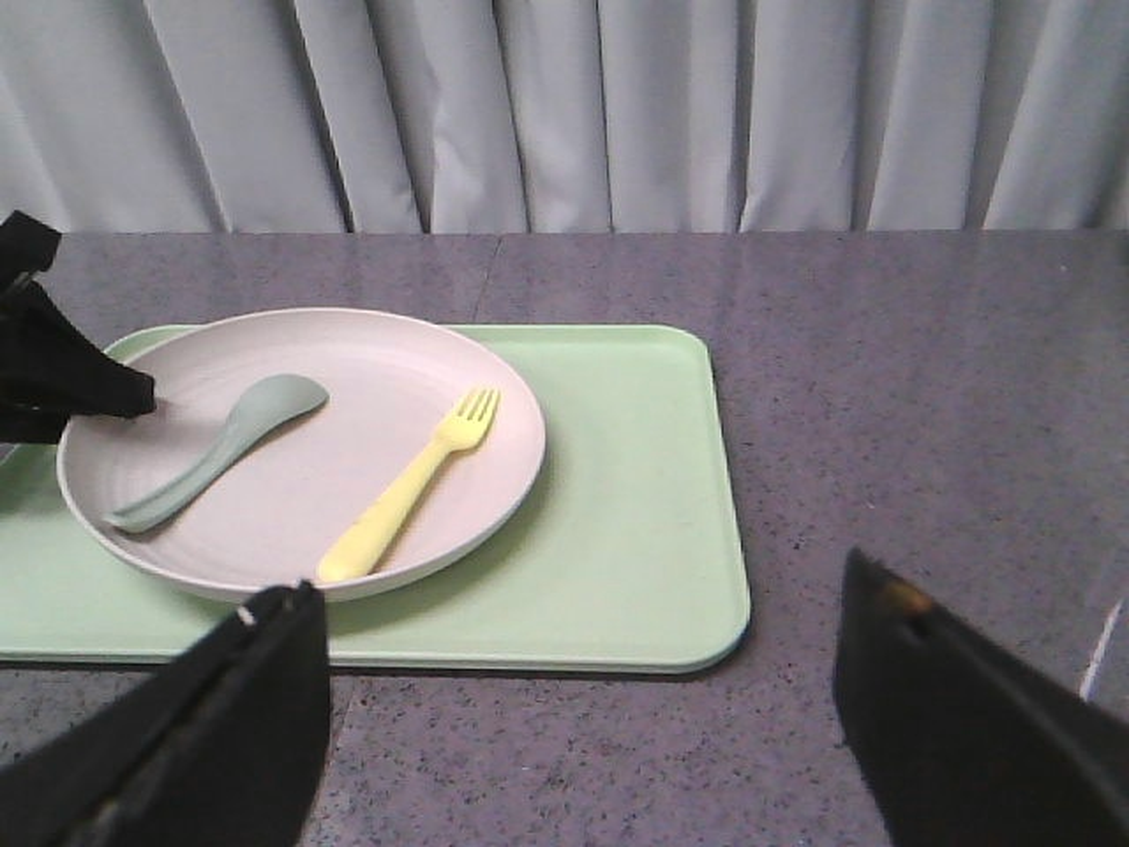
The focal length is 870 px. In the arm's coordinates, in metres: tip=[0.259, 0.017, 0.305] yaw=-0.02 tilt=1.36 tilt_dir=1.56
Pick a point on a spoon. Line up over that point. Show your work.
Spoon: at (276, 397)
Spot straight below the gripper: below the picture
Offset right in the picture: about -0.180 m
Offset up in the picture: about 0.340 m
Picture right, in the arm's axes = (cos(yaw), sin(yaw)) = (cos(-0.02), sin(-0.02)) = (1.000, -0.020)
Picture up, in the arm's axes = (-sin(yaw), cos(yaw)) = (0.020, 1.000)
Move = offset right * picture right + offset up * picture up = -0.180 * (1.000, -0.020) + 0.340 * (0.020, 1.000) = (-0.173, 0.344) m
New position = tip + move = (0.259, 0.017) + (-0.173, 0.344) = (0.086, 0.361) m
Distance to move = sqrt((-0.173)^2 + 0.344^2) = 0.385 m
Already lined up (within 0.02 m)? 0.385 >= 0.02, so no
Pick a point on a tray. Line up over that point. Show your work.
Tray: at (613, 572)
Spot straight below the gripper: below the picture
Offset right in the picture: about 0.006 m
Offset up in the picture: about 0.207 m
Picture right, in the arm's axes = (cos(yaw), sin(yaw)) = (cos(-0.02), sin(-0.02)) = (1.000, -0.020)
Picture up, in the arm's axes = (-sin(yaw), cos(yaw)) = (0.020, 1.000)
Move = offset right * picture right + offset up * picture up = 0.006 * (1.000, -0.020) + 0.207 * (0.020, 1.000) = (0.010, 0.207) m
New position = tip + move = (0.259, 0.017) + (0.010, 0.207) = (0.269, 0.224) m
Distance to move = sqrt(0.010^2 + 0.207^2) = 0.207 m
Already lined up (within 0.02 m)? 0.207 >= 0.02, so no
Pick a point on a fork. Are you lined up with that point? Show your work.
Fork: at (355, 554)
Spot straight below the gripper: below the picture
Offset right in the picture: about -0.109 m
Offset up in the picture: about 0.213 m
Picture right, in the arm's axes = (cos(yaw), sin(yaw)) = (cos(-0.02), sin(-0.02)) = (1.000, -0.020)
Picture up, in the arm's axes = (-sin(yaw), cos(yaw)) = (0.020, 1.000)
Move = offset right * picture right + offset up * picture up = -0.109 * (1.000, -0.020) + 0.213 * (0.020, 1.000) = (-0.105, 0.215) m
New position = tip + move = (0.259, 0.017) + (-0.105, 0.215) = (0.154, 0.232) m
Distance to move = sqrt((-0.105)^2 + 0.215^2) = 0.239 m
Lined up (within 0.02 m)? 0.239 >= 0.02, so no
